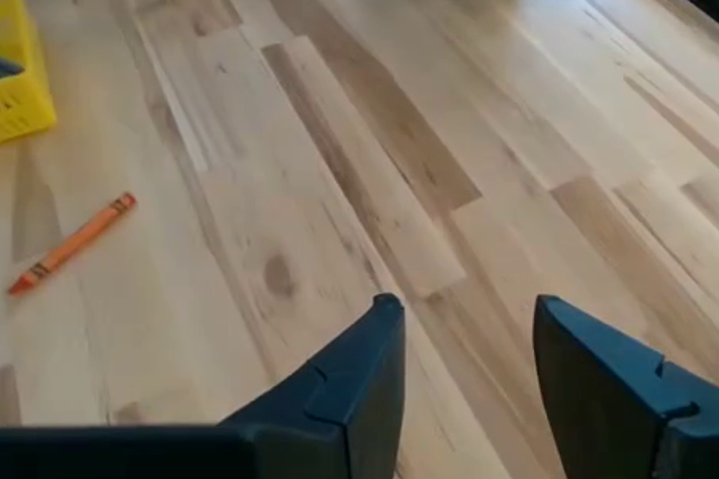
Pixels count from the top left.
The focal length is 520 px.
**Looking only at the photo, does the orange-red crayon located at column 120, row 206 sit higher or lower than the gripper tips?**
higher

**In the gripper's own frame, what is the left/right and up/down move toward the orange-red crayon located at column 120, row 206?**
left: 22.6 cm; down: 5.5 cm

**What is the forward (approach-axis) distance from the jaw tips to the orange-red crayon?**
approx. 24.2 cm

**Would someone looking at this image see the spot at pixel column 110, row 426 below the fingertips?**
yes

